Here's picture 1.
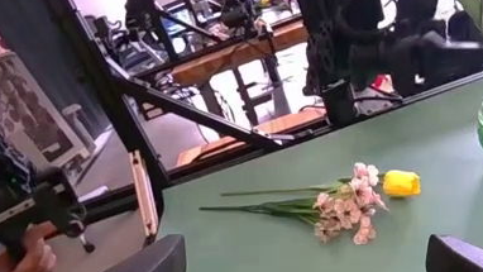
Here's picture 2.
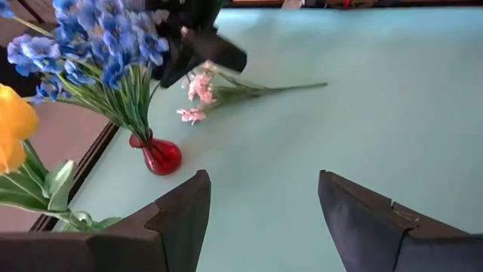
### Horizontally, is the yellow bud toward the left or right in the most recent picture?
left

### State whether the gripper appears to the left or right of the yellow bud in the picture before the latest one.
left

